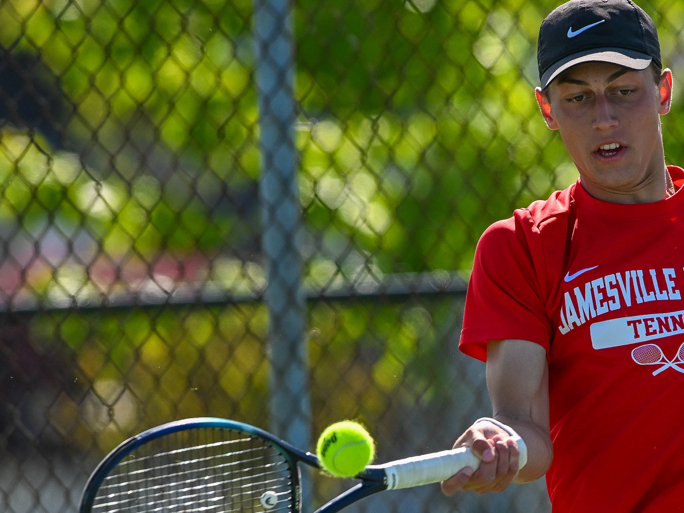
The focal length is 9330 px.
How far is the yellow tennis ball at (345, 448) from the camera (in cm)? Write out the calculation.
Opposite edges: (316, 448), (375, 448)
Actual span ≈ 7.4 cm
Apparent span = 375 - 316 = 59 px
Depth = focal length × actual span / apparent span = 9330 × 7.4 / 59 = 1170.2 cm
